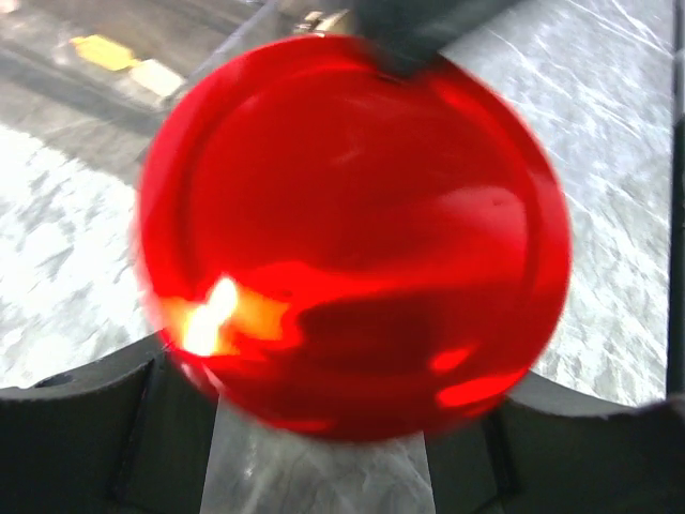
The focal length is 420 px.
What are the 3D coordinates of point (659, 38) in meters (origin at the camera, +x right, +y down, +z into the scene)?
(0.291, -0.203, 0.380)

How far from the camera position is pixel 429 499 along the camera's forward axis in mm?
153

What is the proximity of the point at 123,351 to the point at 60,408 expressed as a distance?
4.0 centimetres

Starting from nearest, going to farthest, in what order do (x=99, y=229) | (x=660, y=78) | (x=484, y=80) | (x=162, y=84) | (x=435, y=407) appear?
(x=435, y=407), (x=99, y=229), (x=162, y=84), (x=484, y=80), (x=660, y=78)

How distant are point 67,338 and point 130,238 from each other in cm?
4.9

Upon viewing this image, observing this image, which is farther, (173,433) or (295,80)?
(173,433)

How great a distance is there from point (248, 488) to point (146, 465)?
0.248ft

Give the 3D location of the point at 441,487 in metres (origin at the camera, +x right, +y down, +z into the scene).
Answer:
(0.025, 0.057, 0.105)

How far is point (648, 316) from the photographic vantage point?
21.2cm

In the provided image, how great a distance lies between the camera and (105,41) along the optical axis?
0.245m

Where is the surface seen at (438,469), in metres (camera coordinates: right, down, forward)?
(0.025, 0.055, 0.109)

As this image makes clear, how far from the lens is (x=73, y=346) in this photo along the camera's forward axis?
0.522 feet

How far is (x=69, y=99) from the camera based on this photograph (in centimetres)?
22.2

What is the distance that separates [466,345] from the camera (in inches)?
2.30

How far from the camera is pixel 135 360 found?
0.089m

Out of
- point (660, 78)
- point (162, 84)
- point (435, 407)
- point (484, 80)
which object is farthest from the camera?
point (660, 78)

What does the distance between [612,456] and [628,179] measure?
27.9 cm

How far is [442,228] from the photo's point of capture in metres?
0.062

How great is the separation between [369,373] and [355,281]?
0.043 ft

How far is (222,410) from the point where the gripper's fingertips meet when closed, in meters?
0.055

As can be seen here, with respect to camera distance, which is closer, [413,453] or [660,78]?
[413,453]

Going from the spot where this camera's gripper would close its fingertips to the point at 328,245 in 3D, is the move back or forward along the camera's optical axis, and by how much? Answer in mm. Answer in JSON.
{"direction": "back", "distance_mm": 88}

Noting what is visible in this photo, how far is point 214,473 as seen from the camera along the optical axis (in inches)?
5.73

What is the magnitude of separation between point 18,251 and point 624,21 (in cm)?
49.9

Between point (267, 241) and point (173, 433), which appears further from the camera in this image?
point (173, 433)

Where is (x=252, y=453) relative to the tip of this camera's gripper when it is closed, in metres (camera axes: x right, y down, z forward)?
(-0.026, 0.052, 0.001)

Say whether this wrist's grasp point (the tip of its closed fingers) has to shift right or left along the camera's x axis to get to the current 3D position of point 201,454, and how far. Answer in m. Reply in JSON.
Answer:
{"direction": "left", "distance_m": 0.032}
